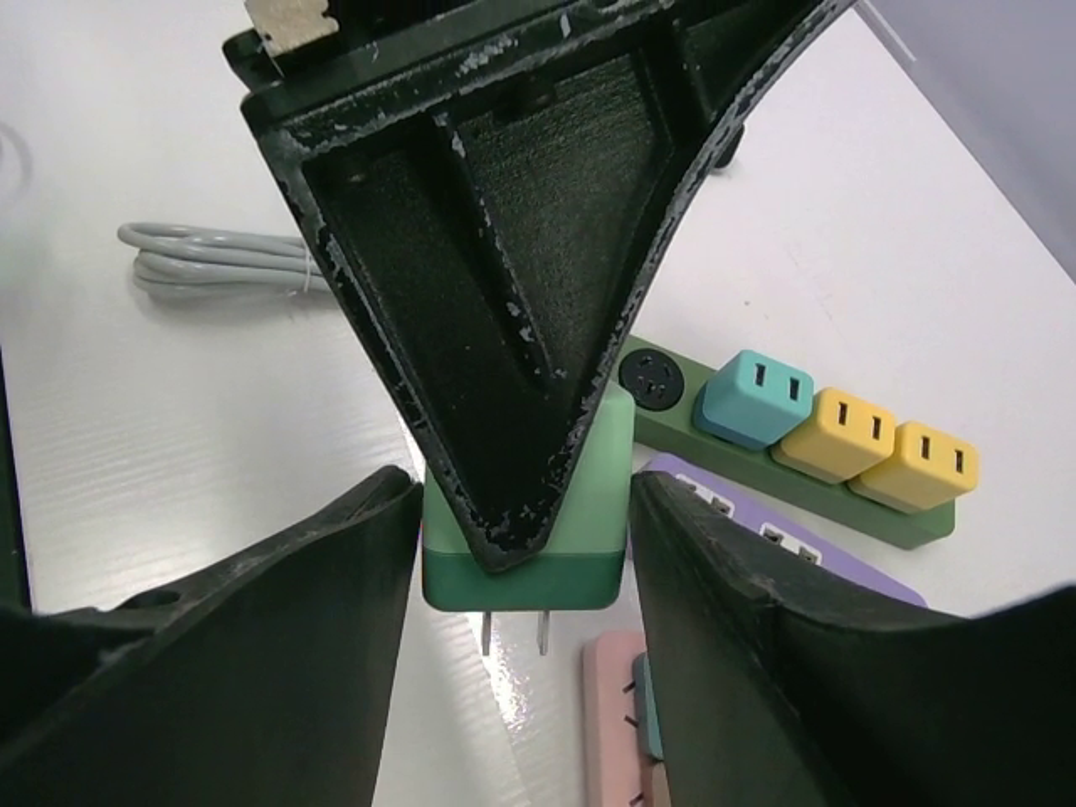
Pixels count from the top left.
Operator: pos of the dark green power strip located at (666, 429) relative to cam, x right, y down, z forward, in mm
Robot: 69, 16, 341
